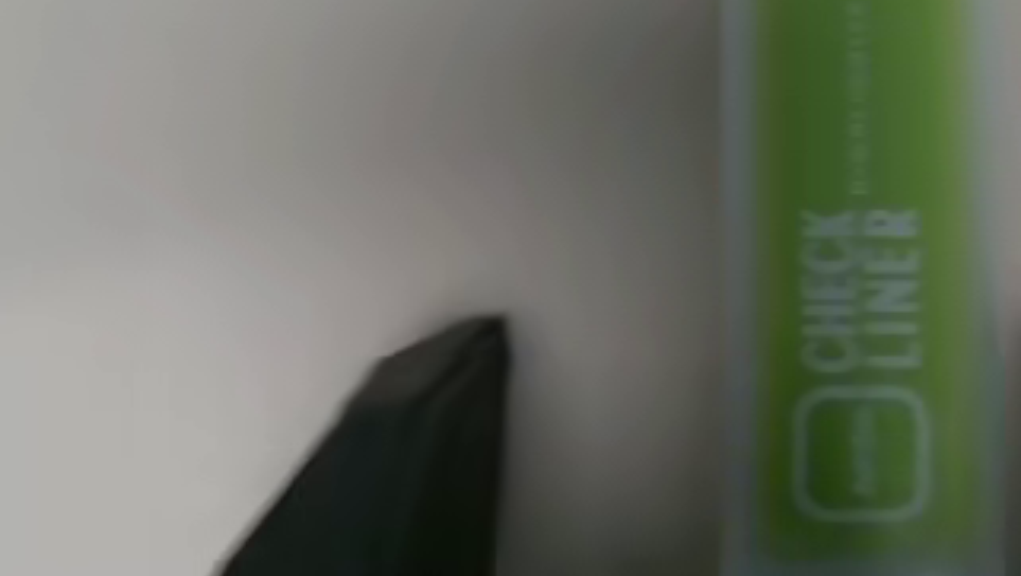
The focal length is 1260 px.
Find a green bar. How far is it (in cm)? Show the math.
Position in the image: (863, 240)
Edges: (736, 327), (990, 330)
Size in the image = √((990 - 736)² + (330 - 327)²) = 254 px
Physical size ≈ 2.1 cm
Depth = focal length × physical size / size in the image = 1260 × 2.1 / 254 = 10.4 cm
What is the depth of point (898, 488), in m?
0.100
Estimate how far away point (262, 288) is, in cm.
12.2
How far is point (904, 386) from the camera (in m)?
0.101
